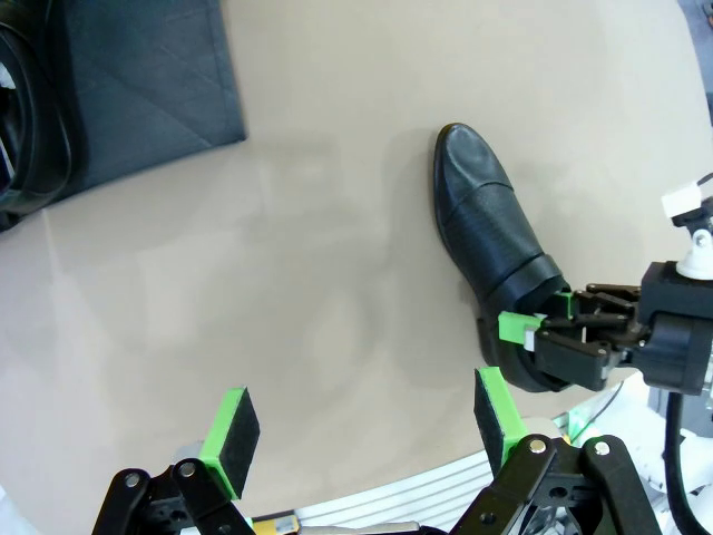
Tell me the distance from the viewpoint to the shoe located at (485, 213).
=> 34.7 cm
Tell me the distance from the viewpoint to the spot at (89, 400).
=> 35.0 cm
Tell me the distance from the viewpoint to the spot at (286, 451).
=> 40.7 cm
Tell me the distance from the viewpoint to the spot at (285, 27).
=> 33.1 cm
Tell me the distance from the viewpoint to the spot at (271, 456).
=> 40.4 cm
